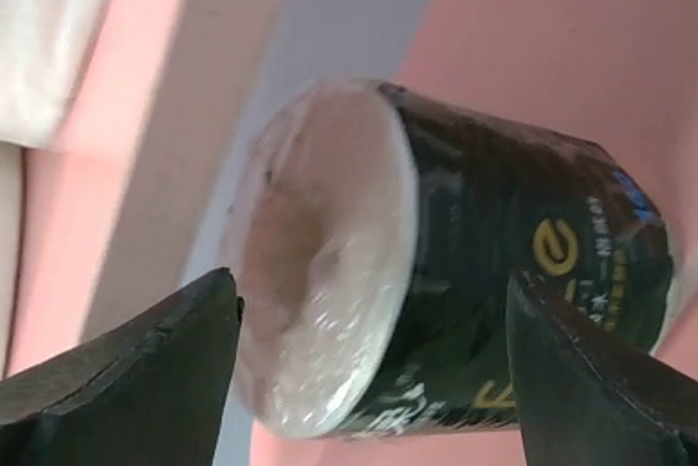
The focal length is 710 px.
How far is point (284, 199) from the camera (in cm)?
19.7
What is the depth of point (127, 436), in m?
0.090
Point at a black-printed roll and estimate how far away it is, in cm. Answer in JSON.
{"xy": [390, 206], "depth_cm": 16.3}
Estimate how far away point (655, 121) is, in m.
0.228
